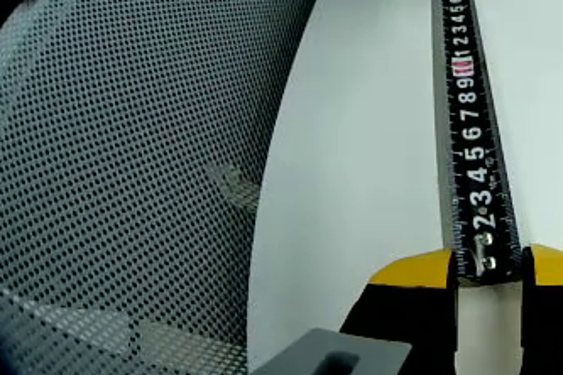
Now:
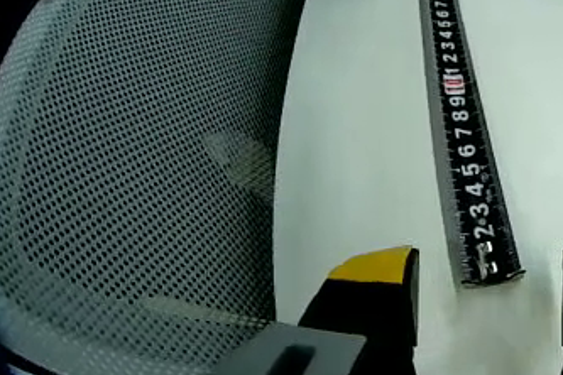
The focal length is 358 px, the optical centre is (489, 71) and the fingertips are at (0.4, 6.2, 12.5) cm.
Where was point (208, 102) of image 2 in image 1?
[201, 119]
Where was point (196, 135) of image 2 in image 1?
[186, 153]
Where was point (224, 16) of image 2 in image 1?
[219, 29]
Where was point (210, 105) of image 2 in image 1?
[203, 123]
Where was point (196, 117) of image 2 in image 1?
[187, 134]
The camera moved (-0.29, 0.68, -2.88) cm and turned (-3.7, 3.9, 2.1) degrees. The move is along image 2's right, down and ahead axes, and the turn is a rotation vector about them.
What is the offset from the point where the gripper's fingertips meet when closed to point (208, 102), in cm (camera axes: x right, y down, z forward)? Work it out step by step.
In image 1: (201, 119)
Lens distortion: too large to triangulate
Estimated depth ≈ 17.2 cm
Right of the camera ≈ -17.5 cm
Down from the camera ≈ 1.9 cm
From the fingertips = (right, down, depth) - fingertips = (-17.5, 1.9, 17.2) - (0.4, 6.2, 12.5) = (-17.9, -4.3, 4.7) cm
Is that point where the fingertips would close? no
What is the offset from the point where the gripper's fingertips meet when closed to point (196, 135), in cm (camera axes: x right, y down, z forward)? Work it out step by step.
In image 1: (186, 153)
Lens distortion: too large to triangulate
Estimated depth ≈ 15.5 cm
Right of the camera ≈ -17.1 cm
Down from the camera ≈ 3.7 cm
From the fingertips = (right, down, depth) - fingertips = (-17.1, 3.7, 15.5) - (0.4, 6.2, 12.5) = (-17.5, -2.5, 3.0) cm
Is that point where the fingertips would close? no
